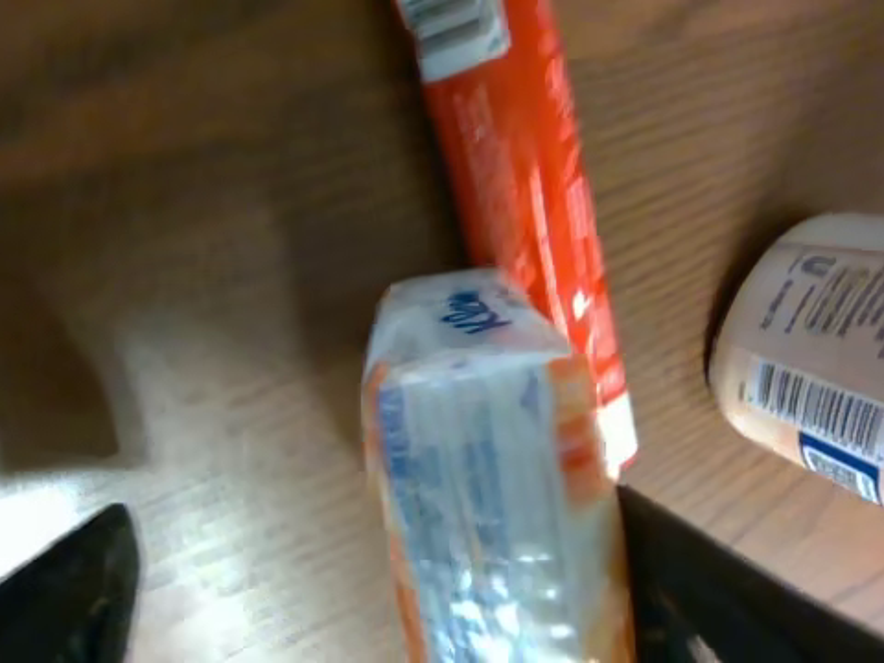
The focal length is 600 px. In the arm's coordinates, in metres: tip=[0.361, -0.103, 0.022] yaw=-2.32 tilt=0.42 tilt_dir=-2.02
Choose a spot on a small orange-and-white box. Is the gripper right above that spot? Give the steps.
Small orange-and-white box: pixel (494, 483)
Where the gripper would land: (354, 548)
Error right in the image: about 0.009 m
Error up in the image: about 0.023 m
Image right, in the arm's axes = (cos(yaw), sin(yaw)) = (cos(-2.32), sin(-2.32)) = (-0.681, -0.732)
Image up, in the arm's axes = (-sin(yaw), cos(yaw)) = (0.732, -0.681)
Move = error right * image right + error up * image up = 0.009 * (-0.681, -0.732) + 0.023 * (0.732, -0.681) = (0.011, -0.022) m
New position = tip + move = (0.361, -0.103) + (0.011, -0.022) = (0.372, -0.125) m
Length of the move = sqrt(0.011^2 + (-0.022)^2) = 0.025 m
Lined up (within 0.02 m)? 0.025 >= 0.02, so no
